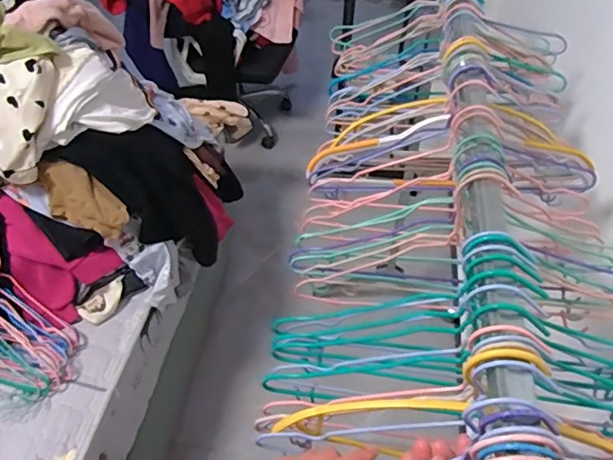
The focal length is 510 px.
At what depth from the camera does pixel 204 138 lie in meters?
1.437

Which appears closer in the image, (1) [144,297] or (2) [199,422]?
(1) [144,297]

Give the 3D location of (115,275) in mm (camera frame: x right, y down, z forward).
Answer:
(-447, 106, 1160)

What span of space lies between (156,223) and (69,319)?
29.4 centimetres

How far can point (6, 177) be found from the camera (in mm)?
1000

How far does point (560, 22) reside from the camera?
1.565 m

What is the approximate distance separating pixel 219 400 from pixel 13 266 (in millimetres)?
705

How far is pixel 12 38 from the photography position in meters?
0.963

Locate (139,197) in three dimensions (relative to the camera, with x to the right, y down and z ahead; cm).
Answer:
(-39.1, -7.7, 116.4)

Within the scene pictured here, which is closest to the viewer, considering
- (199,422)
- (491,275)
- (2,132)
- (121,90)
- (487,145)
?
(491,275)

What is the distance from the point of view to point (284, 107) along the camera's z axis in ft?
8.444

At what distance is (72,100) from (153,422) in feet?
3.148

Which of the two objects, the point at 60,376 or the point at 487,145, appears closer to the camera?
the point at 487,145

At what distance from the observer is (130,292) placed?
1163 millimetres

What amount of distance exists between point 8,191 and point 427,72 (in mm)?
878

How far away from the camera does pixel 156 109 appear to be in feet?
4.213

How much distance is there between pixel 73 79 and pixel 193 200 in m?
0.390

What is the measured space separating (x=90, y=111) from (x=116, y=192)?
18.5 cm

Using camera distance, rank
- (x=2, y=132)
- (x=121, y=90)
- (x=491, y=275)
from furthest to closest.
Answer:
(x=121, y=90), (x=2, y=132), (x=491, y=275)

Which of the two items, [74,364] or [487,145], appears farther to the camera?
[74,364]

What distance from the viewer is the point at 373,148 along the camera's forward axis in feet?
2.489

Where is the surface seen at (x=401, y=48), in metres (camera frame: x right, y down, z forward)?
(0.177, -0.340, 0.967)

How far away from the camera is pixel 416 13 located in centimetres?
96.1
